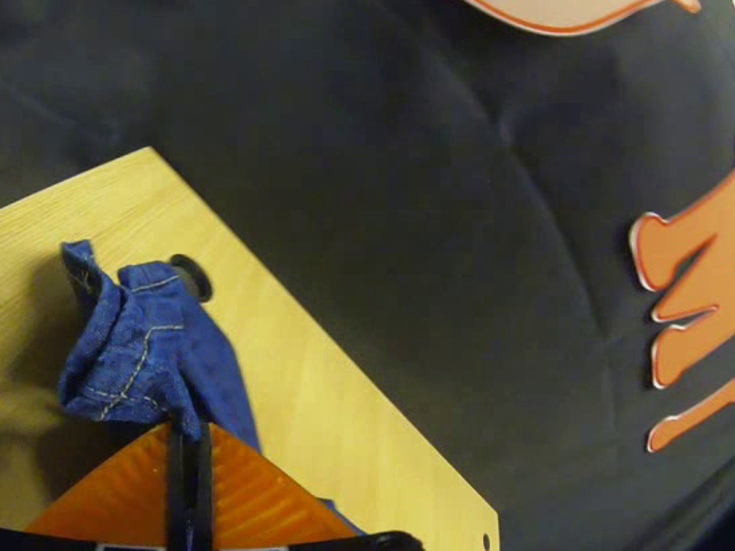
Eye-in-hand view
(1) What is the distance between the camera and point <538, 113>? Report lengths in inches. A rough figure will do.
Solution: That's 16 inches.
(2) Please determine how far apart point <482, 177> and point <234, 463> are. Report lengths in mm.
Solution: That's roughly 426 millimetres.
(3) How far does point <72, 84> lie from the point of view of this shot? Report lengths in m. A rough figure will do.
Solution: I'd estimate 0.34 metres.
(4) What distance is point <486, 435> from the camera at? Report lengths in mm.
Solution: Approximately 692 millimetres.
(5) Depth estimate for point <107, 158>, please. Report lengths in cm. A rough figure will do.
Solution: Point <107, 158> sits about 42 centimetres away.
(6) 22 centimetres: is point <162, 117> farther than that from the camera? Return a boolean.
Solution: true
